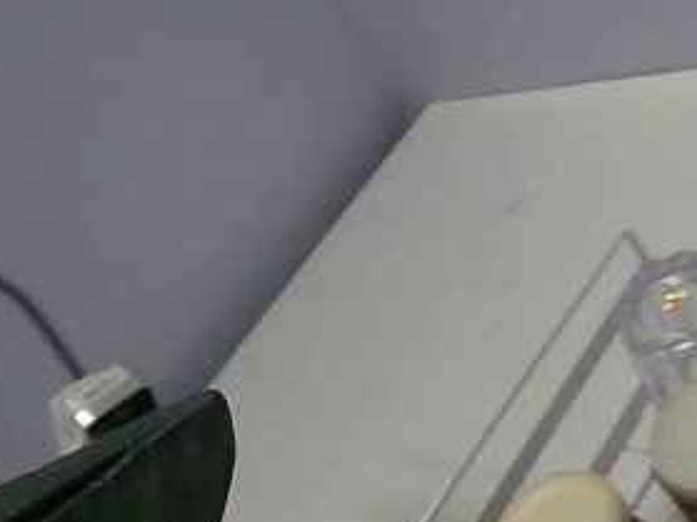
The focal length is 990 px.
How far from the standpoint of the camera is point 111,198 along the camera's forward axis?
96.2cm

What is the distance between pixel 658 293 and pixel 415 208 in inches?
20.67

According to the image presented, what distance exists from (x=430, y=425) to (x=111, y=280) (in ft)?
1.22

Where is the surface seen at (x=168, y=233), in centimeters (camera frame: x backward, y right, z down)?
(-99.8, -16.8, -2.6)

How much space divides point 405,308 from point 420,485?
0.687ft

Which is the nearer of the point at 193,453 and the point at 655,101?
the point at 193,453

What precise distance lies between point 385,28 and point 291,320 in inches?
13.60

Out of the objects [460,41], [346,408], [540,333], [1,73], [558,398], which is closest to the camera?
[558,398]

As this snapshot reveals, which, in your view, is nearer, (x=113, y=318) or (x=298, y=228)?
(x=113, y=318)

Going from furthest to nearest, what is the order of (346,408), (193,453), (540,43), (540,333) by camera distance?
(540,43)
(346,408)
(540,333)
(193,453)

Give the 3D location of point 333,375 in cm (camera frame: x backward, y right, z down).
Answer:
(-86.1, -1.1, 9.9)

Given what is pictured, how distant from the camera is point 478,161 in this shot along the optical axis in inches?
38.60

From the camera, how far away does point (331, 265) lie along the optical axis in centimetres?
100.6

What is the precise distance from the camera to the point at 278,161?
107.3 cm

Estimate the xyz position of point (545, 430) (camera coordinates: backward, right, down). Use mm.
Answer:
(-629, 128, 111)

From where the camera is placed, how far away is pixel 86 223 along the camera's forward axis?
949mm

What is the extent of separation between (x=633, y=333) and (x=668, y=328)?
0.065 feet

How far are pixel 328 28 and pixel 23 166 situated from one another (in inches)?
14.45

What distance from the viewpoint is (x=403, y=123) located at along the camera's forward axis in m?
1.18

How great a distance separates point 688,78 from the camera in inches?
33.75

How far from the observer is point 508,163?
941 millimetres

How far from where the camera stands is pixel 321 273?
1.01 metres

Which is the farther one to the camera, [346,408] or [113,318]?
[113,318]
